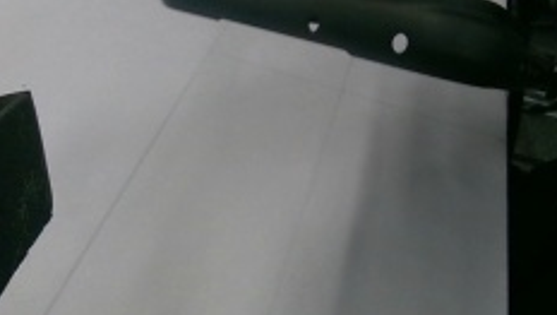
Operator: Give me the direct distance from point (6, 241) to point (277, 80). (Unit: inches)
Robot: ~10.8 inches.
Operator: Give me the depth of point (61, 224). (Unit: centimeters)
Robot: ~25.4 centimeters.
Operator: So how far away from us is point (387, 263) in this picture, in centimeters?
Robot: ~26.4 centimeters.
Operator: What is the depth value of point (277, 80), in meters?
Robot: ~0.341 meters.
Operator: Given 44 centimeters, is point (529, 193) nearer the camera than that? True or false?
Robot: True.
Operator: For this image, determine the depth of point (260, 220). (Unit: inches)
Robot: ~10.7 inches.
